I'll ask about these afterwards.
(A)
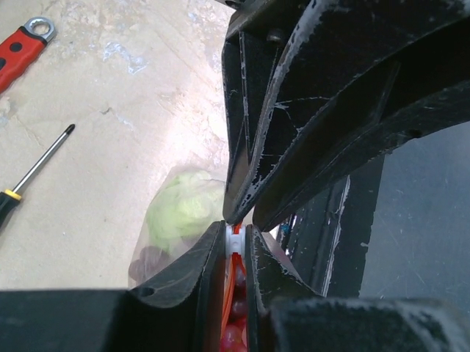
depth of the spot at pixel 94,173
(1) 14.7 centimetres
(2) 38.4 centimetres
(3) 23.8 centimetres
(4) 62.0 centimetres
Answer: (2)
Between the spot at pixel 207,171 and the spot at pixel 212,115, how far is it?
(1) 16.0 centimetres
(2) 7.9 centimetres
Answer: (2)
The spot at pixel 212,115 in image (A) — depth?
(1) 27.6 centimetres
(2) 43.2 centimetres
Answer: (2)
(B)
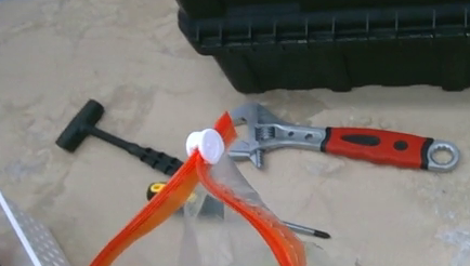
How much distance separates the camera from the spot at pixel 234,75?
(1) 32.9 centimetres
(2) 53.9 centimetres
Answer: (2)
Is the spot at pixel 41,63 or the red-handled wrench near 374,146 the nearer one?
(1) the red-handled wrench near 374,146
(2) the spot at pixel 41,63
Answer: (1)
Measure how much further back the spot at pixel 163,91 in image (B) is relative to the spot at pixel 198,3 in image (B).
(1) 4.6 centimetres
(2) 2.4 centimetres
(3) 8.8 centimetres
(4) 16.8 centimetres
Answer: (4)
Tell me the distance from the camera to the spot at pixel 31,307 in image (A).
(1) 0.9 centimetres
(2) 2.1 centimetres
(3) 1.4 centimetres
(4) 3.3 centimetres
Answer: (4)
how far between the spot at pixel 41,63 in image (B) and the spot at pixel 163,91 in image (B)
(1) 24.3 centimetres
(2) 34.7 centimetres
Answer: (1)
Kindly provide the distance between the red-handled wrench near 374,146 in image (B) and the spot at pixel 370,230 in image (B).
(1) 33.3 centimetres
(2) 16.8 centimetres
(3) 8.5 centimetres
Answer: (3)
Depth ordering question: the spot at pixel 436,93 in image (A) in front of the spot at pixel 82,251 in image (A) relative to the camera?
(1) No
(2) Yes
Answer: (2)
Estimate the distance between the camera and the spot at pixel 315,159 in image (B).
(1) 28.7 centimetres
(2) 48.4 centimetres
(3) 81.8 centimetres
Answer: (2)
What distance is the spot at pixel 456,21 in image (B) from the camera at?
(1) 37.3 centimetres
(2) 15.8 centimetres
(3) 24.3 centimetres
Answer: (1)
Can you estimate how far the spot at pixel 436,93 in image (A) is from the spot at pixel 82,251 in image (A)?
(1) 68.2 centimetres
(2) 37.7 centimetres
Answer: (2)
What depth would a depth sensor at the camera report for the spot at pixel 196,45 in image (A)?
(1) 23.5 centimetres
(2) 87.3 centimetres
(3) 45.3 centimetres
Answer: (3)
